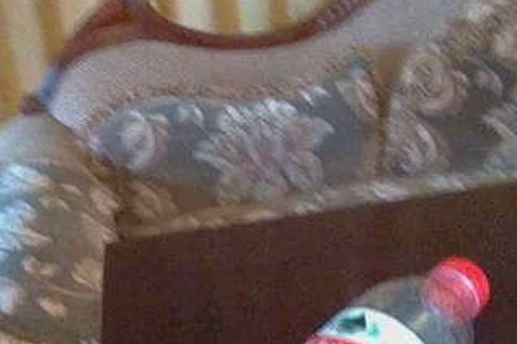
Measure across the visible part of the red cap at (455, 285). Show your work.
Actual size ≈ 3.1 cm
Endpoints: (434, 269), (482, 306)
Size in the image = √((482 - 434)² + (306 - 269)²) = 61 px
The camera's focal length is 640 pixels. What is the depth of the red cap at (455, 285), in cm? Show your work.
Depth = focal length × actual size / size in the image = 640 × 3.1 / 61 = 32.5 cm
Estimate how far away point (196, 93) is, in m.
1.454
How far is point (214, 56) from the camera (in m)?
1.609
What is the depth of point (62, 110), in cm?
157.7
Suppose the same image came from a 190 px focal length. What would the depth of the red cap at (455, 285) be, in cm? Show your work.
Depth = focal length × actual size / size in the image = 190 × 3.1 / 61 = 9.7 cm
